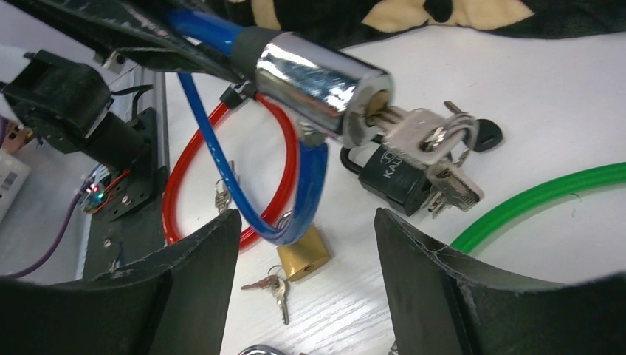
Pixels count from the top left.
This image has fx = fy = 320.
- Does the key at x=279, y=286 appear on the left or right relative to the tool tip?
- My answer: left.
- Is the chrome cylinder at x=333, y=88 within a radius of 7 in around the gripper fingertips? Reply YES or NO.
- YES.
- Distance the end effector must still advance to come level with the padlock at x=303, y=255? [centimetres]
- 2.8 cm.
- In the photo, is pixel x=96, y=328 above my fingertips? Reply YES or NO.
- NO.
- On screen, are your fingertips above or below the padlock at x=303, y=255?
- The fingertips appear above the padlock at x=303, y=255 in the image.
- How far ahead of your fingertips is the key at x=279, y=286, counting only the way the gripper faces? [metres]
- The key at x=279, y=286: 0.011 m.
